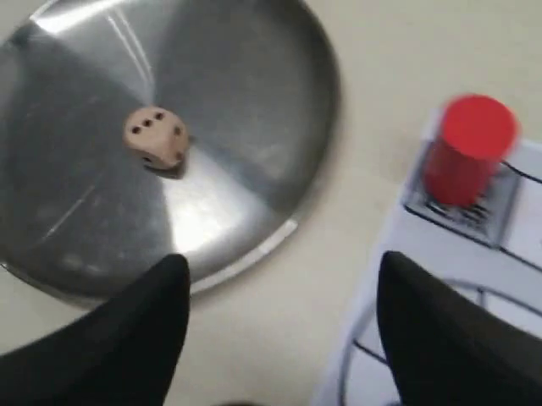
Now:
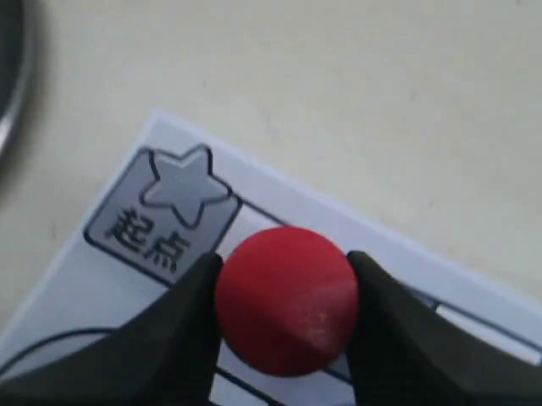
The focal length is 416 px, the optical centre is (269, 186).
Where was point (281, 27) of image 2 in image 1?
[513, 61]
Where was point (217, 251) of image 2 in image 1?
[513, 213]
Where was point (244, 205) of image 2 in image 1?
[523, 177]
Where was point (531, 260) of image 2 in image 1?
out of view
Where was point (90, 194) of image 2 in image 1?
[400, 179]
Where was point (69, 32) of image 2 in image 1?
[356, 81]
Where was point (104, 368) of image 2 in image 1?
on the gripper
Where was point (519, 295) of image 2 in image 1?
out of view
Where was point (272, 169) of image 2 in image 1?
[539, 154]
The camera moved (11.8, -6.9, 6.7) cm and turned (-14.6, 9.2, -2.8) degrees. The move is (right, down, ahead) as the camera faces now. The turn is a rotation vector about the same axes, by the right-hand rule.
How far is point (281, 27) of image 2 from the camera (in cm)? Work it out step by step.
Match in image 1: (513, 61)
Lens distortion: small
With the camera's turn undone = (513, 61) rotated by (14.6, -9.2, 2.8) degrees = (459, -39)
Disparity in x = 459 − 281 = 178 px
Pixels from centre = 459 − 269 = 190 px
Depth = (focal length × move right − pixels from centre × move ahead) ÷ disparity = (416 × 11.8 − 190 × 6.7) ÷ 178 = (4908.8 − 1273) ÷ 178 = 3635.8 ÷ 178 = 20.4 cm
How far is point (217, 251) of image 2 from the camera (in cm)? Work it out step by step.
Match in image 1: (513, 213)
Lens distortion: small
With the camera's turn undone = (513, 213) rotated by (14.6, -9.2, 2.8) degrees = (433, 118)
Disparity in x = 433 − 217 = 216 px
Pixels from centre = 433 − 269 = 164 px
Depth = (focal length × move right − pixels from centre × move ahead) ÷ disparity = (416 × 11.8 − 164 × 6.7) ÷ 216 = (4908.8 − 1098.8) ÷ 216 = 3810 ÷ 216 = 17.6 cm
